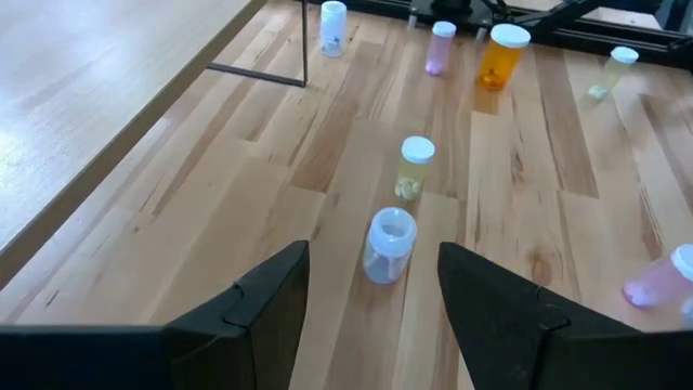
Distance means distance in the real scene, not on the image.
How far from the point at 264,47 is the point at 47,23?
0.975 feet

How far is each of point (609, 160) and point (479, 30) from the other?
270mm

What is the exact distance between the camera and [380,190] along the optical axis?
0.34m

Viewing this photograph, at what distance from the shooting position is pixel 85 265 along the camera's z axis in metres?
0.28

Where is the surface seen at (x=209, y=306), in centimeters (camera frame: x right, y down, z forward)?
(-2.6, 2.0, 6.4)

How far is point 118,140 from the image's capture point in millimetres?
162

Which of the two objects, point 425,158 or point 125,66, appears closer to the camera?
point 125,66

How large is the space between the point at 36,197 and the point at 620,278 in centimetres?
39.6

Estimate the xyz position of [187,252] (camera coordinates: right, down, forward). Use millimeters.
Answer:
(-133, 45, 288)

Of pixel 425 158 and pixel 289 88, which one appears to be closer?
pixel 425 158

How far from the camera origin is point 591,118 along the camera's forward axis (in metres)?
0.43

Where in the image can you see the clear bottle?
(391, 243)

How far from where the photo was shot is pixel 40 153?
151 millimetres

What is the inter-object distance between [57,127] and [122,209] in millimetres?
166

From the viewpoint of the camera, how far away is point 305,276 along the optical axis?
95 millimetres

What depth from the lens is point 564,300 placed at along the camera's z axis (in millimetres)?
69

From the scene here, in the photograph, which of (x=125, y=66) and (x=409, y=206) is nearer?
(x=125, y=66)

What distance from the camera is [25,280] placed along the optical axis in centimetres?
26.5
